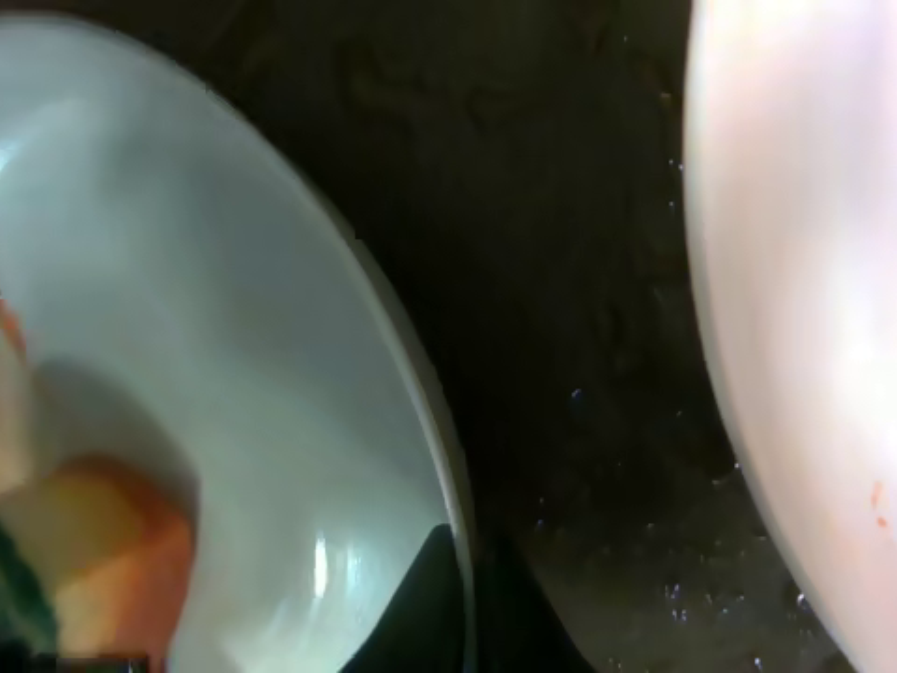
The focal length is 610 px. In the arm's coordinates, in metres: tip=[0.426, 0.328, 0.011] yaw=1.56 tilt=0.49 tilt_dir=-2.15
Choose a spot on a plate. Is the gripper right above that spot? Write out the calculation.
Plate: pixel (206, 354)
Where the gripper would land: (496, 524)
Error right in the image ≈ -0.063 m
Error up in the image ≈ 0.024 m
Image right, in the arm's axes = (cos(yaw), sin(yaw)) = (cos(1.56), sin(1.56)) = (0.011, 1.000)
Image up, in the arm's axes = (-sin(yaw), cos(yaw)) = (-1.000, 0.011)
Move = error right × image right + error up × image up = -0.063 × (0.011, 1.000) + 0.024 × (-1.000, 0.011) = (-0.025, -0.063) m
Target = tip + move = (0.426, 0.328) + (-0.025, -0.063) = (0.401, 0.265) m
Distance to move = √((-0.025)² + (-0.063)²) = 0.068 m
Lined up (within 0.02 m)? 0.068 ≥ 0.02, so no
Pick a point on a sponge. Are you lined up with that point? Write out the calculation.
Sponge: pixel (73, 571)
Where the gripper would land: (496, 524)
Error right in the image ≈ -0.080 m
Error up in the image ≈ -0.017 m
Image right, in the arm's axes = (cos(yaw), sin(yaw)) = (cos(1.56), sin(1.56)) = (0.011, 1.000)
Image up, in the arm's axes = (-sin(yaw), cos(yaw)) = (-1.000, 0.011)
Move = error right × image right + error up × image up = -0.080 × (0.011, 1.000) + (-0.017) × (-1.000, 0.011) = (0.016, -0.080) m
Target = tip + move = (0.426, 0.328) + (0.016, -0.080) = (0.442, 0.248) m
Distance to move = √(0.016² + (-0.080)²) = 0.082 m
Lined up (within 0.02 m)? 0.082 ≥ 0.02, so no
